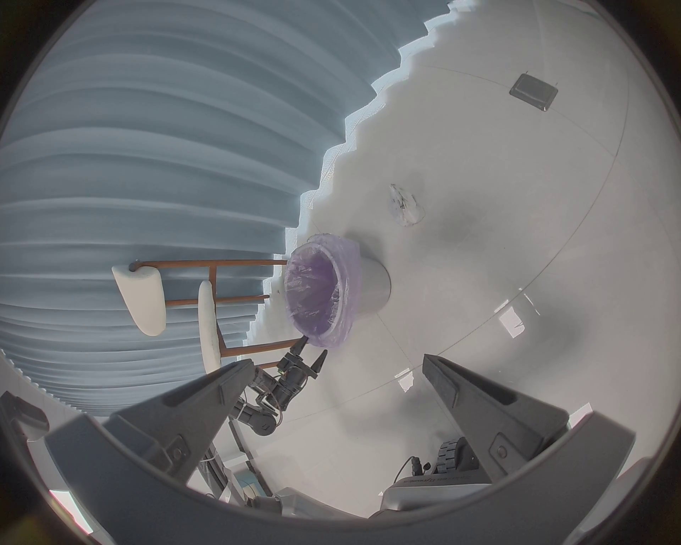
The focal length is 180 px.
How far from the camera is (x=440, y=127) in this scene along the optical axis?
1.402ft

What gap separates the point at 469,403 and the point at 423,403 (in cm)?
56.6

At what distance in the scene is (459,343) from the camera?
0.408m

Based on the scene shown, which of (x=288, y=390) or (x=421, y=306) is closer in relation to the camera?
(x=288, y=390)

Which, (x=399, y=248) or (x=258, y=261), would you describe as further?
(x=258, y=261)

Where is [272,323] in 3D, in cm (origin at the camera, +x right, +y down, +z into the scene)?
(-44.2, 32.9, 113.0)

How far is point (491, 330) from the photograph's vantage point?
1.162ft

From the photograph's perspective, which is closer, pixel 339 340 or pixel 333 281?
pixel 339 340

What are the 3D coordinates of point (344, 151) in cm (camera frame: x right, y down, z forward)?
(1.8, -52.7, 71.9)

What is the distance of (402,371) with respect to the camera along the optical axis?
20.41 inches

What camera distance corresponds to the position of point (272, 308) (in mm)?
1130

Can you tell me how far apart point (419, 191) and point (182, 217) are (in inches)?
34.77

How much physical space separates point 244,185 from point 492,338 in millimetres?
959

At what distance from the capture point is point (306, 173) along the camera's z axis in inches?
28.11

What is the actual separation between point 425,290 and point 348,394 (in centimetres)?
52.7

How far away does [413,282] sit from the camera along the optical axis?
0.510m

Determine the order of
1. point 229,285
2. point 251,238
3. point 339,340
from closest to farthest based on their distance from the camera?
1. point 339,340
2. point 251,238
3. point 229,285

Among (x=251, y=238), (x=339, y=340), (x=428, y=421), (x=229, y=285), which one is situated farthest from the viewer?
(x=229, y=285)

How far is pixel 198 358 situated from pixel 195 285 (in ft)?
2.968

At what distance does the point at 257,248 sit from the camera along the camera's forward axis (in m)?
0.866

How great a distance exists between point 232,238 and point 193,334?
78.8 cm

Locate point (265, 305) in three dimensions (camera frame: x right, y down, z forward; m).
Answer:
(-0.515, 0.223, 1.206)

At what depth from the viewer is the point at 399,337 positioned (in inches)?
21.06
